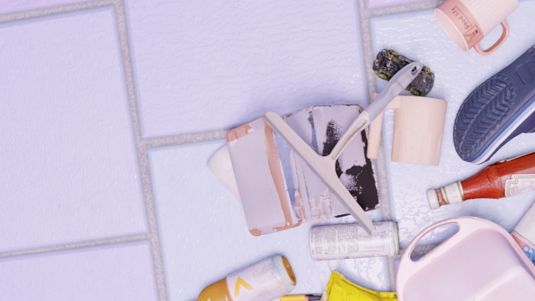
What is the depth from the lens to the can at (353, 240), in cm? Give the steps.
Opposite edges: (308, 243), (399, 238)
Physical size parallel to the image plane ≈ 14.8 cm
Size in pixels = √((399 − 308)² + (243 − 238)²) = 91 px
Focal length ≈ 730 px
Distance = focal length × physical size / size in pixels = 730 × 14.8 / 91 = 118.7 cm
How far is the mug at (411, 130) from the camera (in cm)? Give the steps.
Opposite edges: (368, 130), (443, 130)
Physical size parallel to the image plane ≈ 12.0 cm
Size in pixels = 443 − 368 = 75 px
Distance = focal length × physical size / size in pixels = 730 × 12.0 / 75 = 116.8 cm
